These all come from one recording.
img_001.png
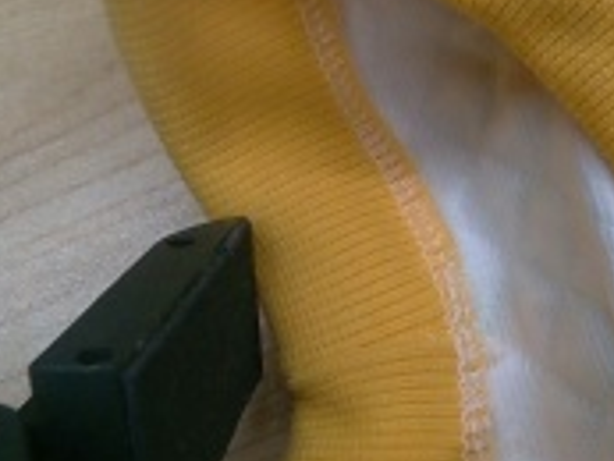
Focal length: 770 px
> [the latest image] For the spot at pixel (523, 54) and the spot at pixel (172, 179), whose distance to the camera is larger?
spot at pixel (172, 179)
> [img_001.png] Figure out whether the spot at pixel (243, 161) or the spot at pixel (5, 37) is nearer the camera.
spot at pixel (243, 161)
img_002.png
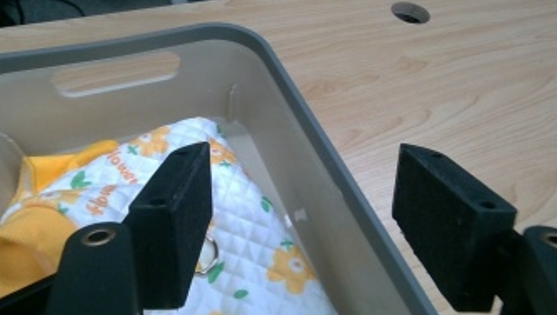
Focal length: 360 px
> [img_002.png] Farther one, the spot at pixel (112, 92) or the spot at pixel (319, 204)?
spot at pixel (112, 92)
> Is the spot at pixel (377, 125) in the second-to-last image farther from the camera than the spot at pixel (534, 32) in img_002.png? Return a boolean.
False
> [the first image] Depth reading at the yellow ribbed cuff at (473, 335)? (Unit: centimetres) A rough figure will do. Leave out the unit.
10
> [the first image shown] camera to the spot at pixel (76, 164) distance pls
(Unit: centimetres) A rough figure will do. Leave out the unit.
12
